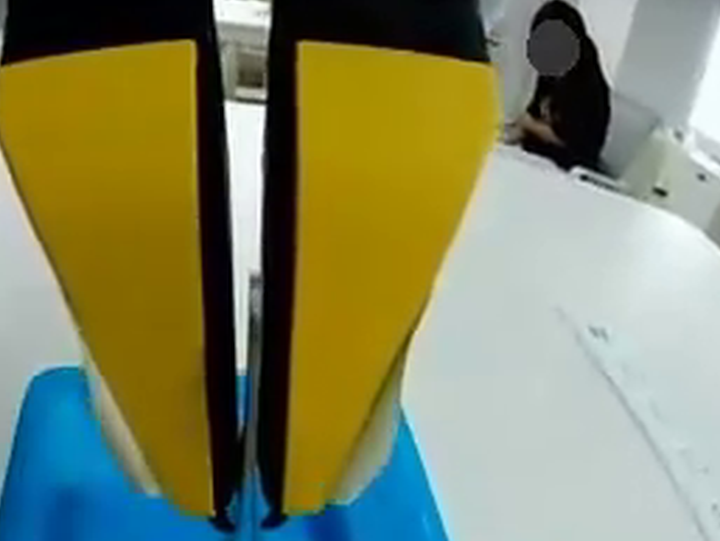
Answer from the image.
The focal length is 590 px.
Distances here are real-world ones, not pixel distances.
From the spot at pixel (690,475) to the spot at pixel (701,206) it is 302.2 cm.
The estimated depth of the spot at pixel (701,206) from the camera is 279.8 cm.
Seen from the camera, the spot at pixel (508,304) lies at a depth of 41.9 cm.
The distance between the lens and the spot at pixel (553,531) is 23.6 cm.
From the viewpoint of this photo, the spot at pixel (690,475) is 30.7 cm away.
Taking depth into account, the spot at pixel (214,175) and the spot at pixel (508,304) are 38.3 cm apart.
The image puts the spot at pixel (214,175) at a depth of 5.6 cm.
